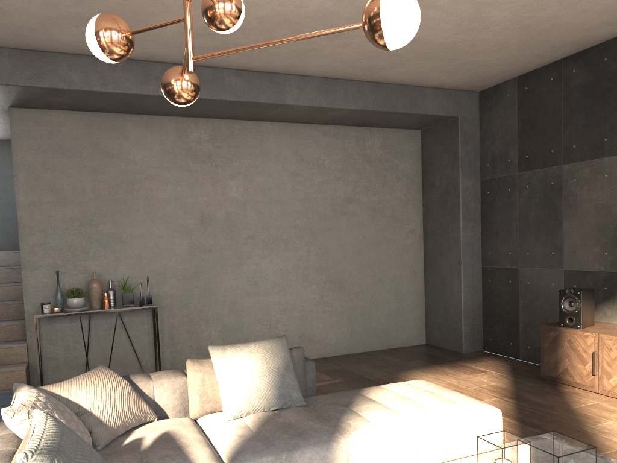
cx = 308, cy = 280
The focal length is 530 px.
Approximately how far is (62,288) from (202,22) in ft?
9.42

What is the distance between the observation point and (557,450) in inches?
85.3

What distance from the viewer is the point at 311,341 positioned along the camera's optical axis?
632 cm

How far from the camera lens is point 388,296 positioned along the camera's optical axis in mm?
6713

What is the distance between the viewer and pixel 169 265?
18.5 feet

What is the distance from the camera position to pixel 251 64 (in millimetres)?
4954

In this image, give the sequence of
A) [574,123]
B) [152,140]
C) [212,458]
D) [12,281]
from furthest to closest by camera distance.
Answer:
[12,281] > [152,140] > [574,123] > [212,458]

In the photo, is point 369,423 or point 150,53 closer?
point 369,423

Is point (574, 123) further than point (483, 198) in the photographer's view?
No

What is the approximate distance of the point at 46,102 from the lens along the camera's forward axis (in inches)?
192

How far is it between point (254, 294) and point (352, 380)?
1516mm

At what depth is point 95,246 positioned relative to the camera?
5.33 m

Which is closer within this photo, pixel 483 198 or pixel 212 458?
pixel 212 458

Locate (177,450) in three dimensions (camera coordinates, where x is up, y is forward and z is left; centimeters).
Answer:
(-85, 268, 66)

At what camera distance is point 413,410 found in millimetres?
3154

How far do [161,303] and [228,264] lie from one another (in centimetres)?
83

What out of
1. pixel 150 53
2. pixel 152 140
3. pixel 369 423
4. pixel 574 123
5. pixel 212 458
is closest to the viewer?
pixel 212 458

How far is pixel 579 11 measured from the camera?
4.05 metres

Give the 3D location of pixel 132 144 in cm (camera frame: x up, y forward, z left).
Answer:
(138, 542, 179)

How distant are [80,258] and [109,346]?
93 cm

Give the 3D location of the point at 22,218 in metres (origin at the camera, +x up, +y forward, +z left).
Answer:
(0.59, 5.07, 2.72)

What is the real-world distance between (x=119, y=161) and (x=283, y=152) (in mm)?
1781

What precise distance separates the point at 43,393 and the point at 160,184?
334 cm
